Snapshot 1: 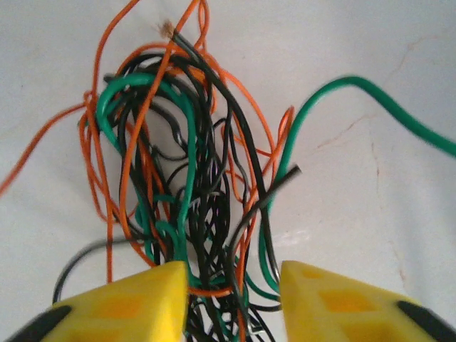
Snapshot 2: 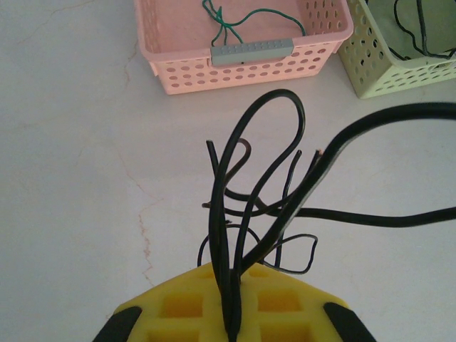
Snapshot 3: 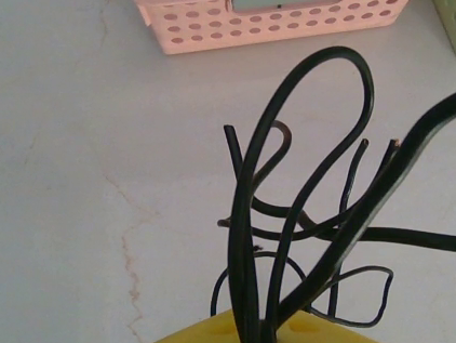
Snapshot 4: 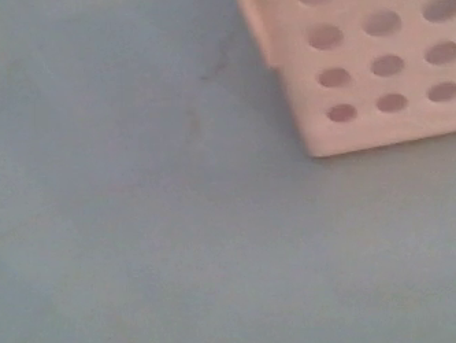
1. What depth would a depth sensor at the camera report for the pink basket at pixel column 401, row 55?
149 mm
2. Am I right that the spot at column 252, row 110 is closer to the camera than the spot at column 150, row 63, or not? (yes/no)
Yes
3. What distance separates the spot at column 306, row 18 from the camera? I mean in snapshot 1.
149 mm
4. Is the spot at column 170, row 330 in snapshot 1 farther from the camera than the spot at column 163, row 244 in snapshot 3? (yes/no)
No
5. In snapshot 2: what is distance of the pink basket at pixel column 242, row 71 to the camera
308 mm
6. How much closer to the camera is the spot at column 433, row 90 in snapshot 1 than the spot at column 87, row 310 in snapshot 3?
122 mm
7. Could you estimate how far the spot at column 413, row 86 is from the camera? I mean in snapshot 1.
169 mm
